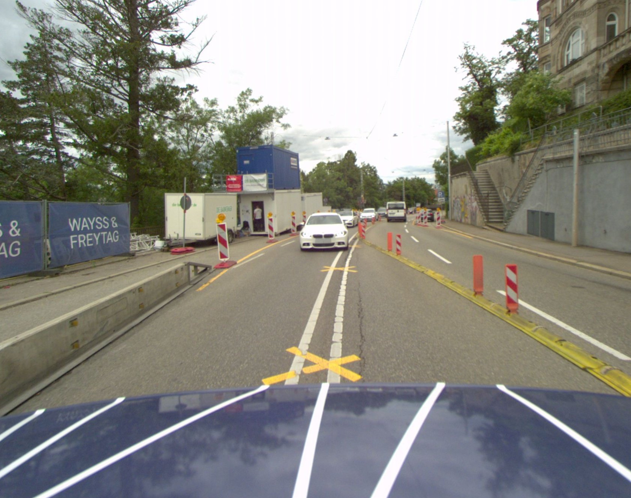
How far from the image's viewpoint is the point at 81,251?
34.1 ft

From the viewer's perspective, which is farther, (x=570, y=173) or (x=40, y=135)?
(x=40, y=135)

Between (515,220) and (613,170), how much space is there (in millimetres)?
7403

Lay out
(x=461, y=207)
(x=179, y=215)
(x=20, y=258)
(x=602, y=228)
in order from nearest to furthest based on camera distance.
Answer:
(x=20, y=258)
(x=602, y=228)
(x=179, y=215)
(x=461, y=207)

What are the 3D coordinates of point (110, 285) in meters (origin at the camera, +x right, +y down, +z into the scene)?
(-5.14, 0.88, 8.93)

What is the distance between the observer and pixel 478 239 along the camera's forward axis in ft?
53.8

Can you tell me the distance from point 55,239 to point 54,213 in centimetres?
71

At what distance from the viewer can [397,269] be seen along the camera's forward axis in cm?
938

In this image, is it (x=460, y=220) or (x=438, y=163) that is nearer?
(x=460, y=220)

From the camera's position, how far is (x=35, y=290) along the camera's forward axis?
335 inches

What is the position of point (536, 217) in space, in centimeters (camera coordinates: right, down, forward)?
(950, -136, 1424)

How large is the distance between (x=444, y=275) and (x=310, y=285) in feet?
10.9

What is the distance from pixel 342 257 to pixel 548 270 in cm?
599

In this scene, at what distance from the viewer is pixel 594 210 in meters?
10.3

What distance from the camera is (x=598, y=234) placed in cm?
1020

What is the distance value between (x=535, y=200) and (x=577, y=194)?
12.1ft

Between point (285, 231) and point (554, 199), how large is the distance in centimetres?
1763

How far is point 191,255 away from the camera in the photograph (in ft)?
45.6

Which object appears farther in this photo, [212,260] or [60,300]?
[212,260]

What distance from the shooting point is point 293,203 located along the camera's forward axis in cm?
2499

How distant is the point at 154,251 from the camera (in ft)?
47.5

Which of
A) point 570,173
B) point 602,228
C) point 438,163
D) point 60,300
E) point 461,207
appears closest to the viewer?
point 60,300

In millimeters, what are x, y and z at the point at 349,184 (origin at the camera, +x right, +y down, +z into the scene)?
(6934, -12995, 66686)
